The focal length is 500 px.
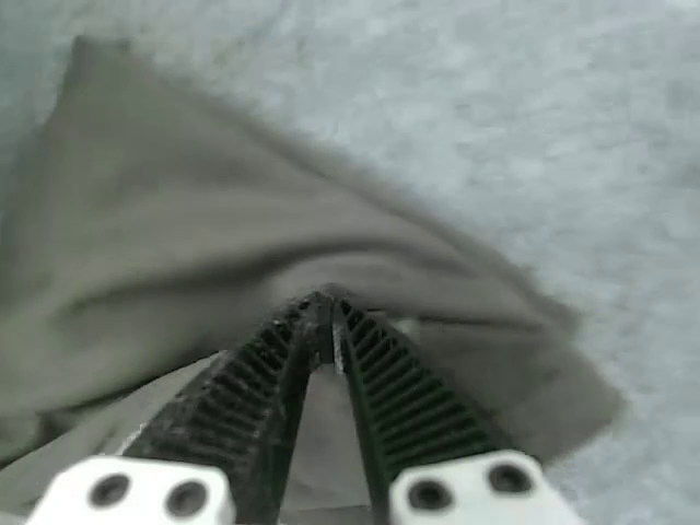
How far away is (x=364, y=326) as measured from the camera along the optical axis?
12.2 cm

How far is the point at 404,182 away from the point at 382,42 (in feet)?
0.144

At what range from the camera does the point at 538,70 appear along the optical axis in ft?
0.527

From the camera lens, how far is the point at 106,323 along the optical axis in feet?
0.534

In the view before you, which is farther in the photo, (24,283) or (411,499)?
(24,283)

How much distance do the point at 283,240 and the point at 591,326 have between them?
0.115 m

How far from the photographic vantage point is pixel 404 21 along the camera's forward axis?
155mm

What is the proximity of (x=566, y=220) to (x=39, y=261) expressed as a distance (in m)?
0.175

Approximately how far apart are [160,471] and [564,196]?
14.9 cm

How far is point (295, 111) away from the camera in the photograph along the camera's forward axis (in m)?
0.158

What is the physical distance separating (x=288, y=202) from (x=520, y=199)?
78mm

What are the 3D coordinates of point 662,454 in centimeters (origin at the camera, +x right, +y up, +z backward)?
(12.5, -7.8, -19.5)

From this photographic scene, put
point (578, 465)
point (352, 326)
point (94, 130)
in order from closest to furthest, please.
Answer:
point (352, 326), point (94, 130), point (578, 465)

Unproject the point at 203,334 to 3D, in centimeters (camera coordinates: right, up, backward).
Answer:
(-4.7, -2.7, -16.7)

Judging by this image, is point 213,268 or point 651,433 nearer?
point 213,268

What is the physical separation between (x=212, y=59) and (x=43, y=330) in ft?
0.336

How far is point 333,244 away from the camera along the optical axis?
163 mm

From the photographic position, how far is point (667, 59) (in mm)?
162

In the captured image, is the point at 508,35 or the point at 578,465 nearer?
the point at 508,35

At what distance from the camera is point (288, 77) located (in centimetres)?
15.5

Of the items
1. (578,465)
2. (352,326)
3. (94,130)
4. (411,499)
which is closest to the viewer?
(411,499)

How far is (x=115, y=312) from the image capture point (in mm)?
162

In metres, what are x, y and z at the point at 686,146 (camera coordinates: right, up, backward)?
(0.116, 0.037, -0.169)
